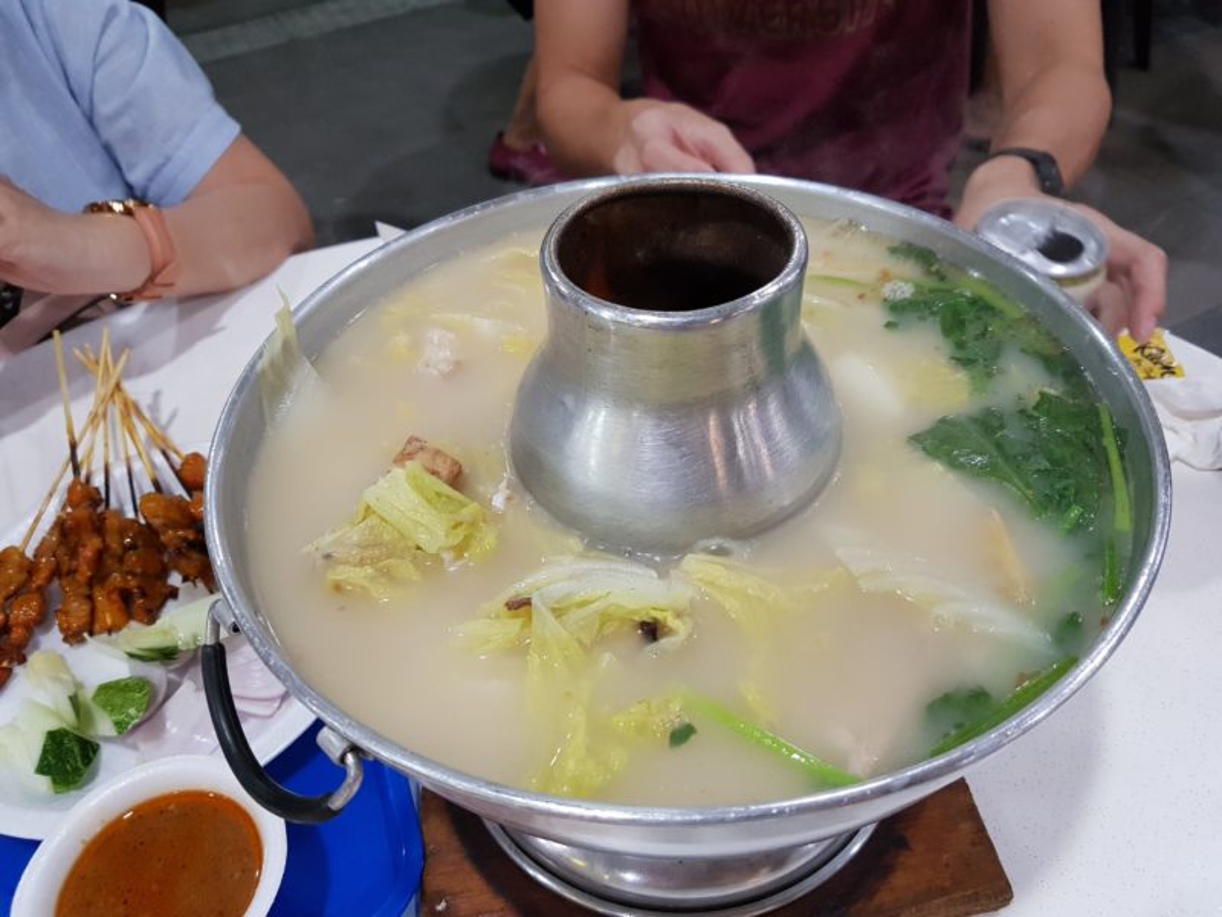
the pot rim real-world length	11 inches
larger camera distance the pot rim or the wooden skewer stick at (66, 460)	the wooden skewer stick
